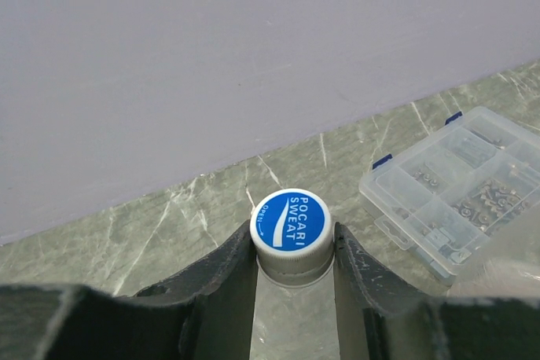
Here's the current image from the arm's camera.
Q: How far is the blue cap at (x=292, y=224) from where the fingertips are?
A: roughly 3.0 centimeters
